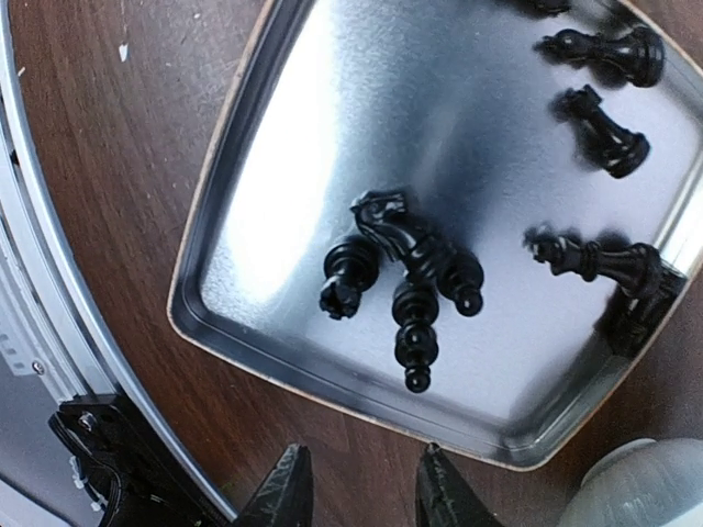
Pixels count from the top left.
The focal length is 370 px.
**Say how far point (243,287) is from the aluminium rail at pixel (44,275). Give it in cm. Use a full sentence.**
The Euclidean distance from point (243,287) to the aluminium rail at pixel (44,275) measures 11.7 centimetres.

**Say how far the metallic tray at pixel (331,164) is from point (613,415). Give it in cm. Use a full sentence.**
The Euclidean distance from the metallic tray at pixel (331,164) to point (613,415) measures 17.2 centimetres.

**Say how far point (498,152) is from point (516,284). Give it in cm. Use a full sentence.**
The Euclidean distance from point (498,152) to point (516,284) measures 4.6 centimetres.

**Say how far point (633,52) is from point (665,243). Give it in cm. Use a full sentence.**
The Euclidean distance from point (633,52) to point (665,243) measures 7.2 centimetres.

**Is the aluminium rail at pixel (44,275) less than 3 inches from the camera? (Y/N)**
N

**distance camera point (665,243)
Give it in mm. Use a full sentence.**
The estimated depth of point (665,243) from the camera is 107 millimetres.

